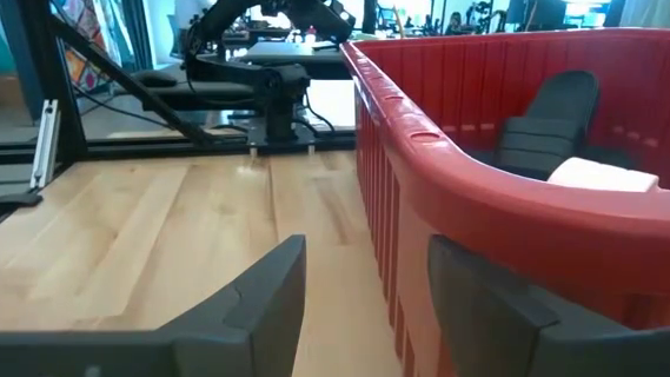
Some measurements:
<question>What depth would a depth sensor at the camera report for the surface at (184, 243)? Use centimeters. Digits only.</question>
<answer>43.7</answer>
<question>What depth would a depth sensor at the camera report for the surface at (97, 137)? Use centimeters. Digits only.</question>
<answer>76.4</answer>
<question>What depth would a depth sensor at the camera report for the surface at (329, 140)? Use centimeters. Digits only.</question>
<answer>74.3</answer>
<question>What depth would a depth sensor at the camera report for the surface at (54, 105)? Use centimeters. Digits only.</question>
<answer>60.3</answer>
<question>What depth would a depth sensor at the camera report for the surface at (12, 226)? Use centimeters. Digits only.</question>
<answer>46.5</answer>
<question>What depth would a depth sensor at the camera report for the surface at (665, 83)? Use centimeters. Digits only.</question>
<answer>48.6</answer>
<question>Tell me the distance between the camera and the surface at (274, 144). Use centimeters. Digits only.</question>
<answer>70.4</answer>
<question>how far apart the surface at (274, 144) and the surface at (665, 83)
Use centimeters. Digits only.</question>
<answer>58.4</answer>
